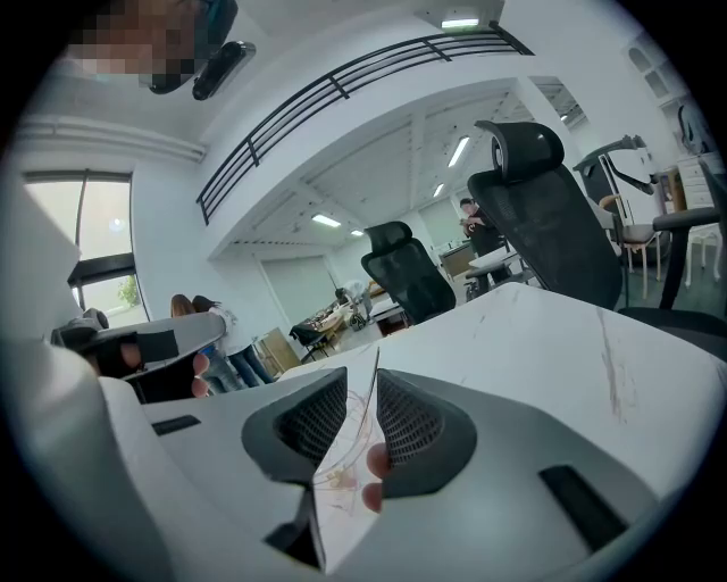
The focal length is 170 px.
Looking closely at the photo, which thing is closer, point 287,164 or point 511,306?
point 511,306

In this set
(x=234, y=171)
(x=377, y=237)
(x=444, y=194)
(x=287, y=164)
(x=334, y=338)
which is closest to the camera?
(x=377, y=237)

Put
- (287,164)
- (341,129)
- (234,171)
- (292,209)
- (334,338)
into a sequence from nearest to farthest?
(341,129)
(287,164)
(234,171)
(292,209)
(334,338)

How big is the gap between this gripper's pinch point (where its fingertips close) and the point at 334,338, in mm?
3768

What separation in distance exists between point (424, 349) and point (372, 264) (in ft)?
2.030

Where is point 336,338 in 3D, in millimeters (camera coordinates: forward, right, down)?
(3713, -614, 1126)

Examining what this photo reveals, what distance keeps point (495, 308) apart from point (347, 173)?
9.861 feet

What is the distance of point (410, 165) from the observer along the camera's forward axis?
295.1 cm

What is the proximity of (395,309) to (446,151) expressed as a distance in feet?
11.743

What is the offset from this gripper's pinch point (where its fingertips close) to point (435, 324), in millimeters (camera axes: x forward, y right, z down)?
(250, 164, 28)

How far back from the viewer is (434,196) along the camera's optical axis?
14.602 feet

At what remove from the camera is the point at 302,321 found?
4003 millimetres

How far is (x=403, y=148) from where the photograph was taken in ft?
7.730

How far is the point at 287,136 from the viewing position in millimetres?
1723

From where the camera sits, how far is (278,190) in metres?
1.834

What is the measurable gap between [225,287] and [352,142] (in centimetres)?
288.5

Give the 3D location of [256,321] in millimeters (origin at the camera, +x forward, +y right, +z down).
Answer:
(2785, -1964, 607)

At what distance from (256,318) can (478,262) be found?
138.51 inches

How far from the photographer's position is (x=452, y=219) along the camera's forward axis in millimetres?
4634

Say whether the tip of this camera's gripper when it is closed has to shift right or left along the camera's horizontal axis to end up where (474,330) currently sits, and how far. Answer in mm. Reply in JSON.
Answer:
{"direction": "right", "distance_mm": 206}

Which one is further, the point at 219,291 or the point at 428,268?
the point at 219,291

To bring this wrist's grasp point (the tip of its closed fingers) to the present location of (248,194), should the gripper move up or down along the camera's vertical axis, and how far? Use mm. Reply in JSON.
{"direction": "up", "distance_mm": 1256}

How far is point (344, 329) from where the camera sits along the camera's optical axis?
4.099m

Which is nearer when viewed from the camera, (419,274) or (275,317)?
(419,274)

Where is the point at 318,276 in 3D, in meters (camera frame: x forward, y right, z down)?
(5.169, -1.408, -0.338)

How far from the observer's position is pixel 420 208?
15.609 ft

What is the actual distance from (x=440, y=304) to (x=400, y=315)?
3.567 ft
